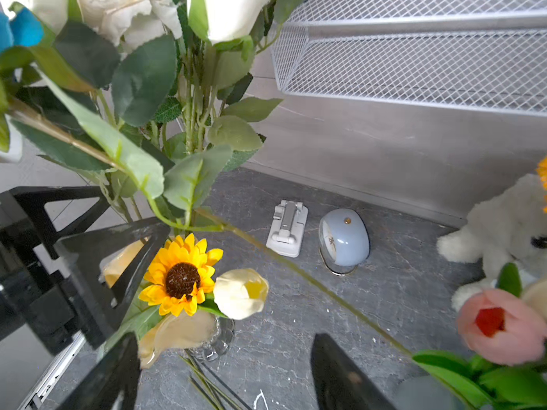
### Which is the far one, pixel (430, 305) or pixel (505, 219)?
pixel (430, 305)

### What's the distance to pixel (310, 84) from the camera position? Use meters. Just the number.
0.337

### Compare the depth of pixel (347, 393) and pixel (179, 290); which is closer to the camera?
pixel (347, 393)

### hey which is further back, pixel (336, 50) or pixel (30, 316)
pixel (336, 50)

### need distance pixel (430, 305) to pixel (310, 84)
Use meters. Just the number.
0.362

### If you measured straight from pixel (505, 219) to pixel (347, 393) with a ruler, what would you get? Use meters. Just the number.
0.339

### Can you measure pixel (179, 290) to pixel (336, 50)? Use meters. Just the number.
0.339

